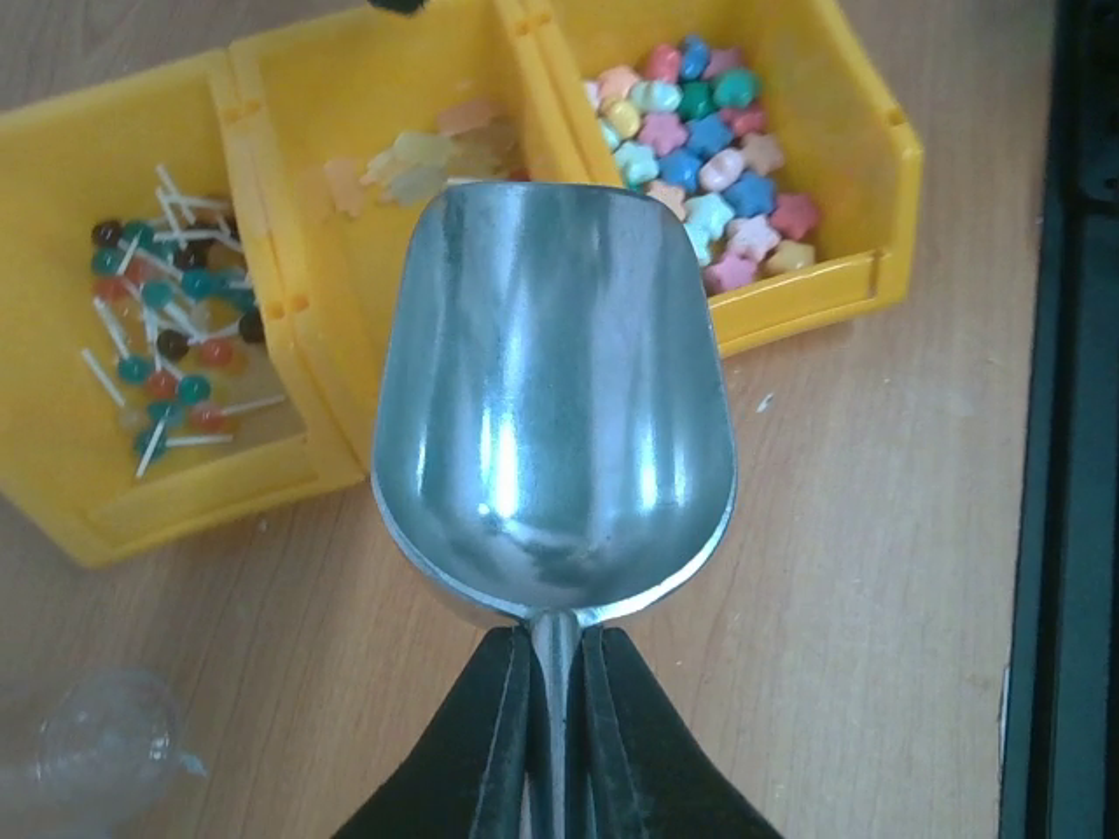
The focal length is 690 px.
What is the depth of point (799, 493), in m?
0.30
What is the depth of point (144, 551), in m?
0.28
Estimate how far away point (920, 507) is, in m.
0.30
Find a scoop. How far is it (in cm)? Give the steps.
Location: (556, 472)
Edges: (382, 510), (731, 510)
Apparent size = 731 - 382 = 349 px
Physical size ≈ 6.1 cm
Distance from the camera = focal length · physical size / apparent size = 690 · 6.1 / 349 = 12.1 cm
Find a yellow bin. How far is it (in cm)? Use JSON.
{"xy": [852, 149], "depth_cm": 27.9}
